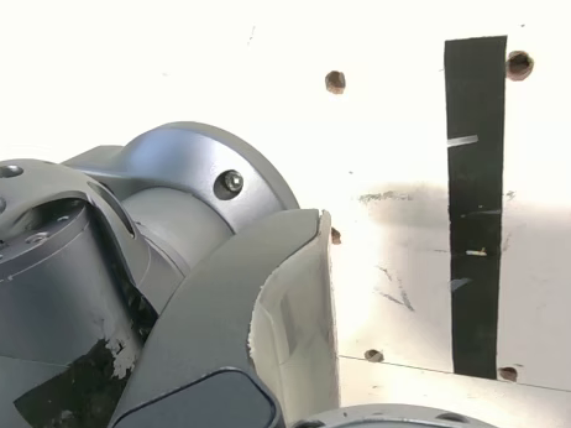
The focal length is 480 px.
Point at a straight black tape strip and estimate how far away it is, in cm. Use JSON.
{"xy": [476, 204], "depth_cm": 18.9}
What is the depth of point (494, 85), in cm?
16.4
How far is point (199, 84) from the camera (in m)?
0.206
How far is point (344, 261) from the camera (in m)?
0.226
